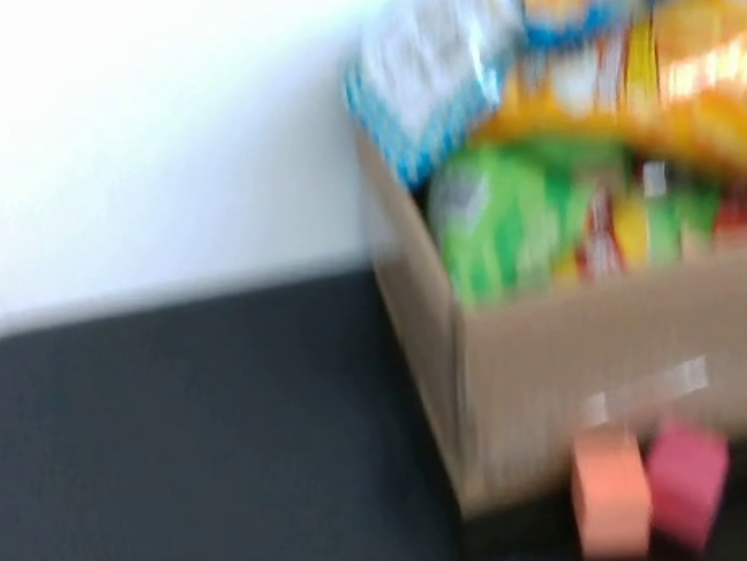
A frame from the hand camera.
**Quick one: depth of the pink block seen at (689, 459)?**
53.6 centimetres.

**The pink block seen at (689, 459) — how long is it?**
6.0 centimetres.

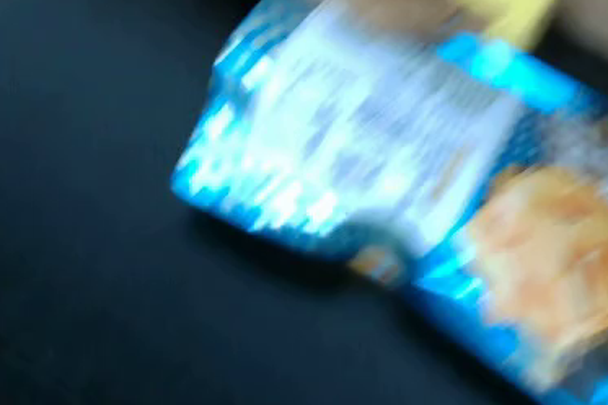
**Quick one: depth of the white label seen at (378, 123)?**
37.1 centimetres.

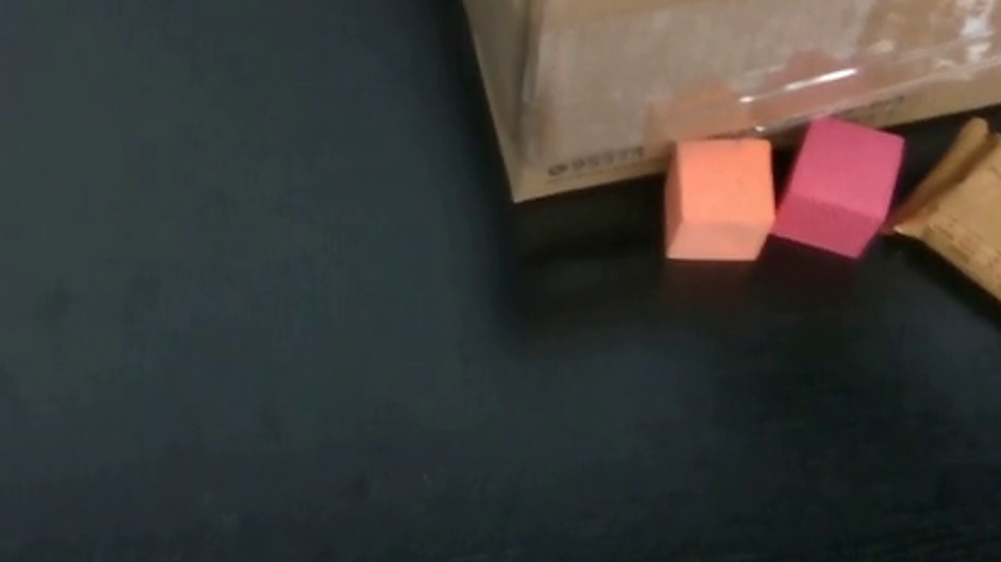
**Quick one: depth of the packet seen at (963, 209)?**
51.5 centimetres.

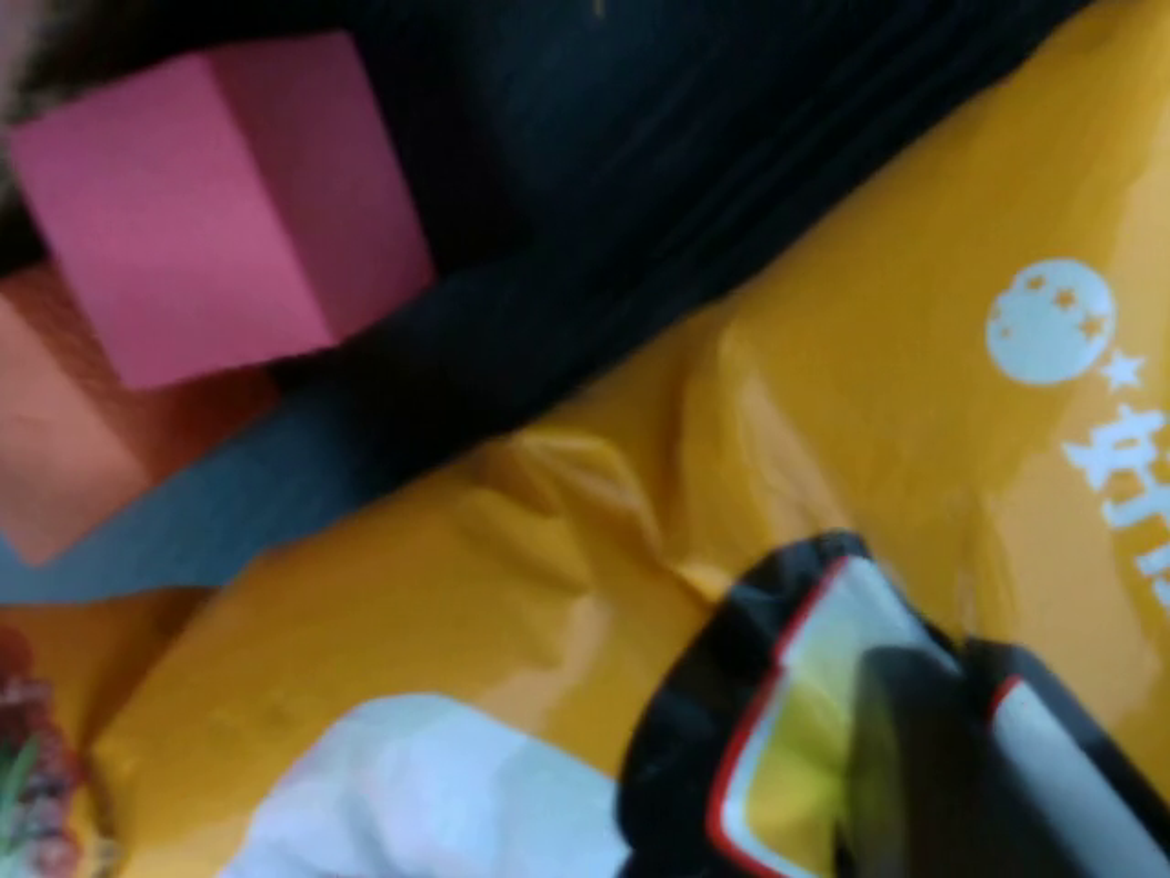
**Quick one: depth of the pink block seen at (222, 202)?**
14.2 centimetres.

